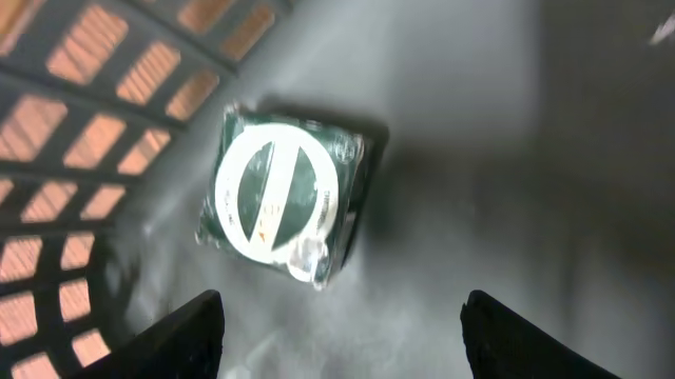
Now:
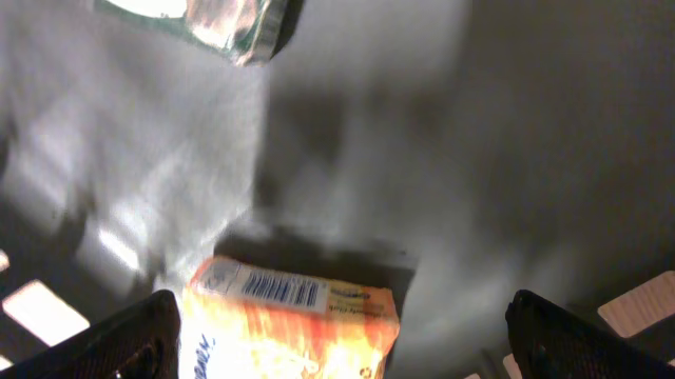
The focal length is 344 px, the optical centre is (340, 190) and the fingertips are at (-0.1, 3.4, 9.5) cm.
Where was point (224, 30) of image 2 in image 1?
[309, 271]
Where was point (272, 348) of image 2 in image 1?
out of view
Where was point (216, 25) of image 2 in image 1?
[305, 269]
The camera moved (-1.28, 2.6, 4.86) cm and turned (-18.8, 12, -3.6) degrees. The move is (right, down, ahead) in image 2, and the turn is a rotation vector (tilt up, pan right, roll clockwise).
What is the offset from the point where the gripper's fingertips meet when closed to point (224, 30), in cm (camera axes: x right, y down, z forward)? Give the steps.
Same point in image 1: (309, 271)
Lens distortion: small
Corrected for the turn = (309, 271) rotated by (18.8, -12, 3.6) degrees = (233, 153)
Parallax in y = 153 − 30 = 123 px
Pixels from centre = 153 − 190 = -37 px
Depth = (focal length × move down − pixels from centre × move ahead) / parallax = (344 × 2.6 − (-37) × 4.86) / 123 = (894.4 − (-179.82)) / 123 = 1074.22 / 123 = 8.7 cm
Right of the camera = (x − centre x) × depth / focal length = (224 − 340) × 8.7 / 344 = -2.9 cm
Down from the camera = (y − centre y) × depth / focal length = (30 − 190) × 8.7 / 344 = -4.0 cm
From the fingertips = (right, down, depth) − fingertips = (-2.9, -4.0, 8.7) − (-0.1, 3.4, 9.5) = (-2.8, -7.4, -0.8) cm
Between the fingers? no
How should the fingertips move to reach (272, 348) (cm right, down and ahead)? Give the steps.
Same point in image 1: out of view, so can't triangulate
Depth by eye ≈ 11.0 cm
Right of the camera = (x − centre x) × depth / focal length = (272 − 340) × 11.0 / 344 = -2.2 cm
Down from the camera = (y − centre y) × depth / focal length = (348 − 190) × 11.0 / 344 = 5.1 cm
From the fingertips = (right, down, depth) − fingertips = (-2.2, 5.1, 11.0) − (-0.1, 3.4, 9.5) = (-2.1, 1.7, 1.5) cm
Between the fingers? no
